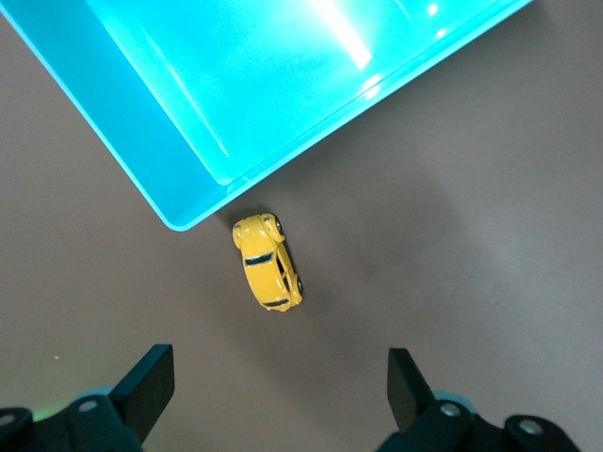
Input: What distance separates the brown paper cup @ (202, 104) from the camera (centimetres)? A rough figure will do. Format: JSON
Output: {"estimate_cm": null}
Input: Guess how far the teal bin @ (284, 86) is from the lens. Use centimetres. A rough figure will do. Format: JSON
Output: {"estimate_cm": 33}
Input: Can you see the yellow beetle car? Format: JSON
Output: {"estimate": true}
Input: Looking at this photo, what's the depth of the spot at (63, 300) (centimetres)? A rough figure will do. Format: JSON
Output: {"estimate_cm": 44}
